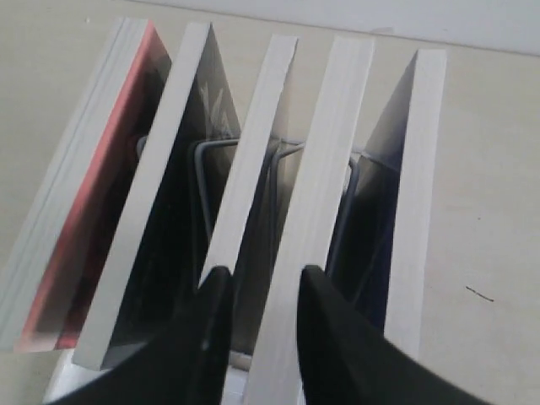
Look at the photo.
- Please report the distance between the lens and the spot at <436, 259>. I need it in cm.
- 34.1 cm
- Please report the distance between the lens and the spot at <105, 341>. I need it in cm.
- 14.2 cm
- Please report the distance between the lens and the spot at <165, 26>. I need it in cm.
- 45.9 cm
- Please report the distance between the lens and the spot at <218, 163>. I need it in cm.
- 21.4 cm
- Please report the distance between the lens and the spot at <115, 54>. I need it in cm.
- 18.6 cm
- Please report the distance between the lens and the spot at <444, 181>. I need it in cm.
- 36.3 cm
